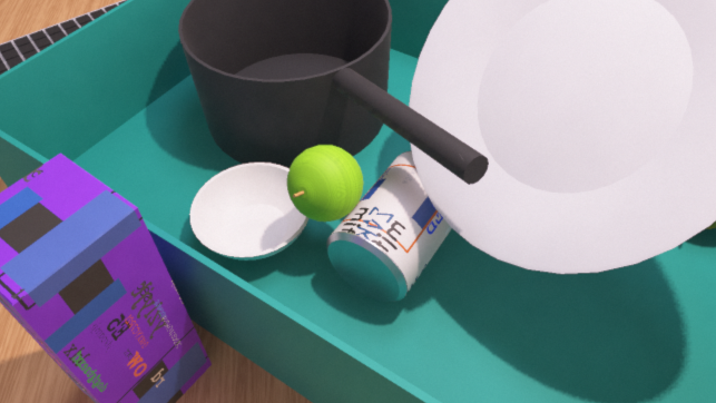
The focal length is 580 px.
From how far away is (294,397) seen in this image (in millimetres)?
428

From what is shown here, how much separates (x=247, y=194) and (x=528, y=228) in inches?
10.21

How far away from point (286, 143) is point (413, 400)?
0.290 m

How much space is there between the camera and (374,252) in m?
0.420

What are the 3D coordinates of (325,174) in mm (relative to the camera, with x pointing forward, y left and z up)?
(429, 24, 20)

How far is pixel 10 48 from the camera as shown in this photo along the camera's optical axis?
0.686 metres

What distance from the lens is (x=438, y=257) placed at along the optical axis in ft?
1.640

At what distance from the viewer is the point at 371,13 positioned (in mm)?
596

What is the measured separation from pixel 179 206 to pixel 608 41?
387 millimetres

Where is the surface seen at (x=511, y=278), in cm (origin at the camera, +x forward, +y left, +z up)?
(48.5, -12.8, -6.4)

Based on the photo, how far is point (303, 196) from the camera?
0.437m

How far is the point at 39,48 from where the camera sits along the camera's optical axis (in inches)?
27.05

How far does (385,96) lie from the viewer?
44.5 centimetres

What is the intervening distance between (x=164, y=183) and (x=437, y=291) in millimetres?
281

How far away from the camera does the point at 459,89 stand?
0.461 m

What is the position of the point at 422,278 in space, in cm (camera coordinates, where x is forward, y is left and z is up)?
(48.7, -5.4, -6.4)
